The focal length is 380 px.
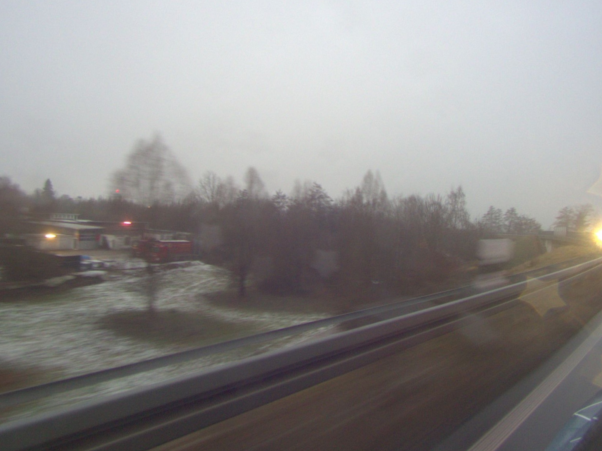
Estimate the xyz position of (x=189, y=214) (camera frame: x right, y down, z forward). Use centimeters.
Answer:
(-1019, -100, 3465)

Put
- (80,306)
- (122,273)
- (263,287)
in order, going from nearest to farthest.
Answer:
(122,273), (80,306), (263,287)

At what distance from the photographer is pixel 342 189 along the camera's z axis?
64.9 metres

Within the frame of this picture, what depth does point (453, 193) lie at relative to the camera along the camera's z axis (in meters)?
56.4

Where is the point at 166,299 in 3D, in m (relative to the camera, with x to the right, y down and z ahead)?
(-15.12, 8.05, 42.38)

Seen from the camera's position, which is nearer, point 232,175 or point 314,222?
point 232,175

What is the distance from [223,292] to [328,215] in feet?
68.5

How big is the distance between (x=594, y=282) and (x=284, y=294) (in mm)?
40372

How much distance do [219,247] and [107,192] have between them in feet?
62.6

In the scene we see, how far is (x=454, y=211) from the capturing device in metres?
54.6

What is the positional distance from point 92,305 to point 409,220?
151 feet

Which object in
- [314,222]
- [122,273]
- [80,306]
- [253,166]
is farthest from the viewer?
[314,222]

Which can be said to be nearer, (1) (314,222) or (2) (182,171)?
(2) (182,171)

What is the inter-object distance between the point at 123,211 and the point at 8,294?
1672 centimetres

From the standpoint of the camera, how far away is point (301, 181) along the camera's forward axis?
5232 centimetres

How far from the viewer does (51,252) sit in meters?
39.3

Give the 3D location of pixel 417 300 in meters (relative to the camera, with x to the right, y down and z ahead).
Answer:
(5.59, 3.48, 19.00)

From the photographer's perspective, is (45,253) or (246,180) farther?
(246,180)

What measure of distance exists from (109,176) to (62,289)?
729 inches

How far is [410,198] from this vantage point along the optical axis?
184 ft

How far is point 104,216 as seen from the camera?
3129cm

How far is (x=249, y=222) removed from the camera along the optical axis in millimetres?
43350

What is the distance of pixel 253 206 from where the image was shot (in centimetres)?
4770
